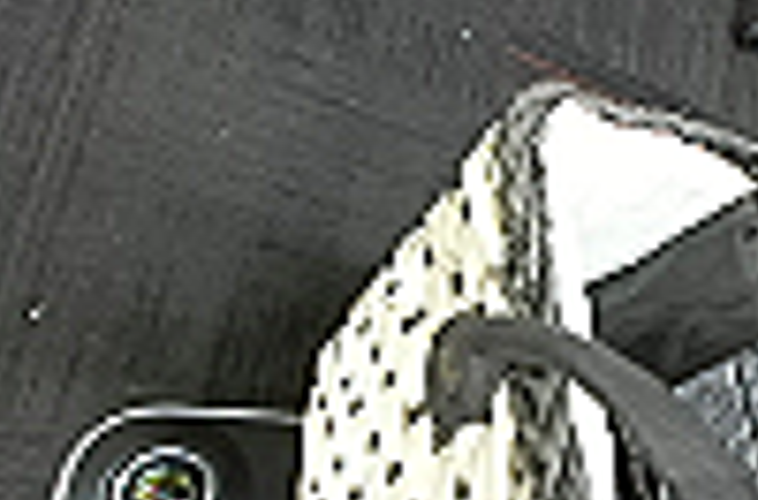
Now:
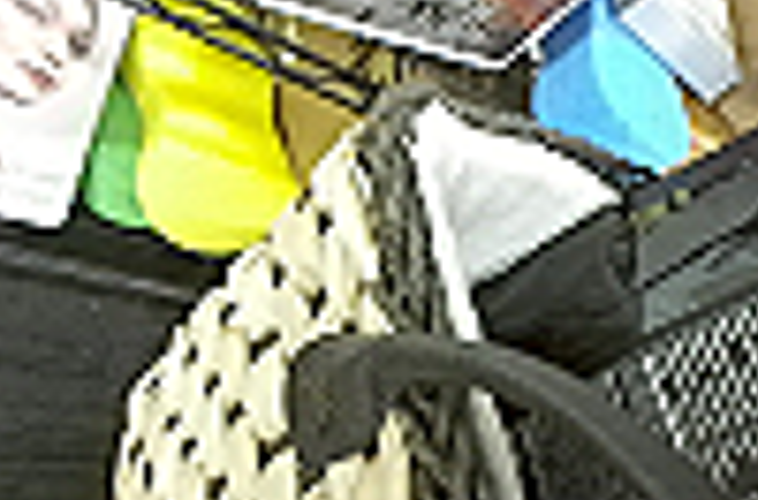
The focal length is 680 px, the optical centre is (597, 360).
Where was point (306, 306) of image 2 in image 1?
[450, 285]
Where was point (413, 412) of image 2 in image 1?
[521, 388]
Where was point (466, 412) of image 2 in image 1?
[564, 394]
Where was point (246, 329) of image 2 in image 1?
[402, 307]
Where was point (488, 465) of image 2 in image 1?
[579, 444]
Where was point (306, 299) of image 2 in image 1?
[450, 279]
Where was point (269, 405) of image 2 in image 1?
[414, 373]
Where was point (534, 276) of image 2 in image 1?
[663, 268]
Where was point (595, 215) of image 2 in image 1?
[728, 208]
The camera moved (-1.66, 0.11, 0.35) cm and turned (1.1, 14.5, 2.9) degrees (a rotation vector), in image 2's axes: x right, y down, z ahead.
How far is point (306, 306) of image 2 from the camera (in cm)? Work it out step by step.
In image 1: (450, 285)
Lens distortion: small
With the camera's turn undone = (450, 285) rotated by (-1.1, -14.5, -2.9) degrees = (252, 305)
Disparity in x = 252 − 306 = -54 px
Pixels from centre = 252 − 597 = -345 px
Depth = (focal length × move right − pixels from centre × move ahead) ÷ disparity = (680 × (-1.66) − (-345) × 0.35) ÷ (-54) = (-1128.8 − (-120.75)) ÷ (-54) = -1008.05 ÷ (-54) = 18.7 cm
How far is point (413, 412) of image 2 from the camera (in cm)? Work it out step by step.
In image 1: (521, 388)
Lens distortion: small
With the camera's turn undone = (521, 388) rotated by (-1.1, -14.5, -2.9) degrees = (340, 412)
Disparity in x = 340 − 413 = -73 px
Pixels from centre = 340 − 597 = -257 px
Depth = (focal length × move right − pixels from centre × move ahead) ÷ disparity = (680 × (-1.66) − (-257) × 0.35) ÷ (-73) = (-1128.8 − (-89.95)) ÷ (-73) = -1038.85 ÷ (-73) = 14.2 cm
